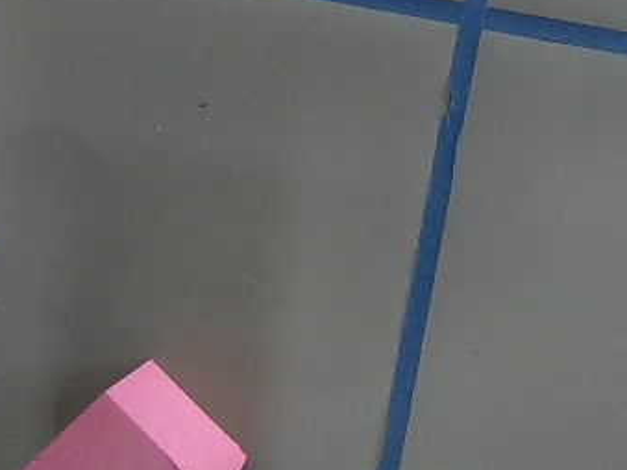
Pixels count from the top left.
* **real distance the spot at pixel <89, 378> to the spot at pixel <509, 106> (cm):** 22.2
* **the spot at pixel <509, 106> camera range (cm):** 37.0
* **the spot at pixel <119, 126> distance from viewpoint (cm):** 38.5
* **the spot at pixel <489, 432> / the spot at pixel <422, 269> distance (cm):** 7.9
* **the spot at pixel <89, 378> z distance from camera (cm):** 39.2
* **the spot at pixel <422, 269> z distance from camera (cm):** 37.7
